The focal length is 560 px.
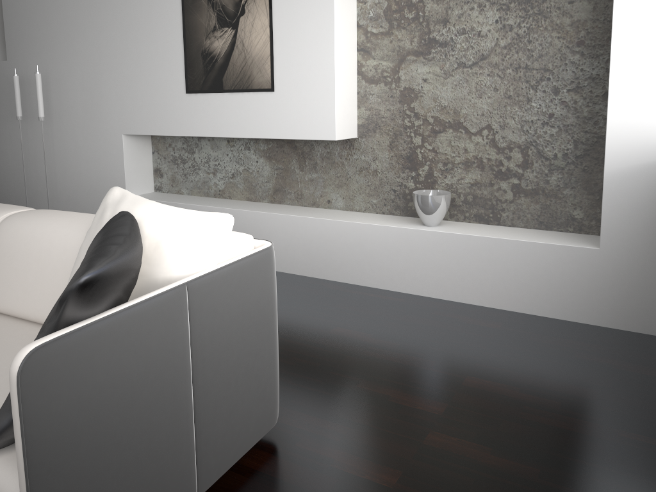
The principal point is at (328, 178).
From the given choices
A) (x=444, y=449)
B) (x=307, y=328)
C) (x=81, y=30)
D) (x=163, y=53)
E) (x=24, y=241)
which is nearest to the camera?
(x=444, y=449)

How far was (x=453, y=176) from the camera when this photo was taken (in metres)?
3.32

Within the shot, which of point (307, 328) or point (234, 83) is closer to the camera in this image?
point (307, 328)

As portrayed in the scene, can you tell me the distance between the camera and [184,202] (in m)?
4.09

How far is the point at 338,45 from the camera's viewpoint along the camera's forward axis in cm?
332

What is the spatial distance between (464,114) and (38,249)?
7.50 feet

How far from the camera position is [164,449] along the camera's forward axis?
139 cm

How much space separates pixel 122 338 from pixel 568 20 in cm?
265

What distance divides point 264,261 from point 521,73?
199cm

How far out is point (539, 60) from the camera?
9.85 ft

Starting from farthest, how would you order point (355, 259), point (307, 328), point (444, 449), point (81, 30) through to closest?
point (81, 30) → point (355, 259) → point (307, 328) → point (444, 449)

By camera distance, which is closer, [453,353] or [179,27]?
[453,353]

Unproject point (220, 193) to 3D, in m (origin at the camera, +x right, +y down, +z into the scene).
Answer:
(-0.81, 0.12, 4.24)

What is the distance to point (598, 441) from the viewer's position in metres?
1.84

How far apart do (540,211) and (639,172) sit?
2.00 ft

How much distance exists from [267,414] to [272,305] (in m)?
0.35

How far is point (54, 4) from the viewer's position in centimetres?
449

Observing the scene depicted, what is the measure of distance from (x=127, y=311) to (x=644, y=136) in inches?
92.2

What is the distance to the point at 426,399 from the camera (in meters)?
2.11

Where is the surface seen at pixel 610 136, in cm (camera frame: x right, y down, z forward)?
(132, -19, 263)

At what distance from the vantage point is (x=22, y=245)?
200 centimetres

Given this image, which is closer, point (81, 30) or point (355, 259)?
point (355, 259)

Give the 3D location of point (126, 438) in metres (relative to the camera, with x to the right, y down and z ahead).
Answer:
(-0.45, 0.59, 1.27)
